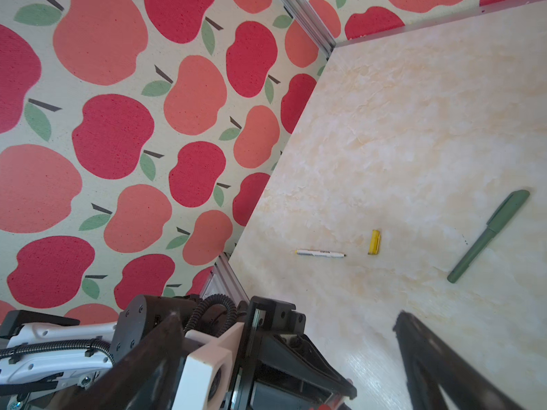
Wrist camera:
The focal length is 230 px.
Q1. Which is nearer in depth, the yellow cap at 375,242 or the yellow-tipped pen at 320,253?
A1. yellow cap

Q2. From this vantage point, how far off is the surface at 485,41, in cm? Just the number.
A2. 35.6

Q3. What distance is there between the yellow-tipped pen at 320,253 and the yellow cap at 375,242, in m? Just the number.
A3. 0.119

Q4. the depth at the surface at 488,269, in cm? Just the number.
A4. 27.4

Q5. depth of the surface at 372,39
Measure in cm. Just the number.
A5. 57.1

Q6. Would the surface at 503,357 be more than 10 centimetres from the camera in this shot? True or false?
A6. true

